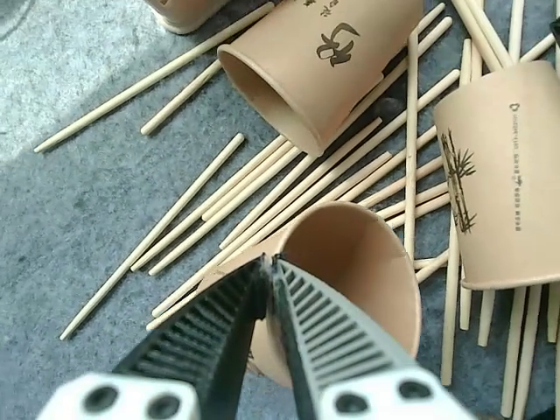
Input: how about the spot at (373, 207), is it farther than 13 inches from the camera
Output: No.
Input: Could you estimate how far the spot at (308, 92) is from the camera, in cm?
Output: 17.4 centimeters.
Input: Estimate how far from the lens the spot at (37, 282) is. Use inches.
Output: 11.2 inches.
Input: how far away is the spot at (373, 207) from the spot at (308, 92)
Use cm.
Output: 9.2 centimeters.
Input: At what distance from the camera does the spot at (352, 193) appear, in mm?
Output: 236 millimeters.
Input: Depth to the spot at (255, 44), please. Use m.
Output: 0.177 meters.
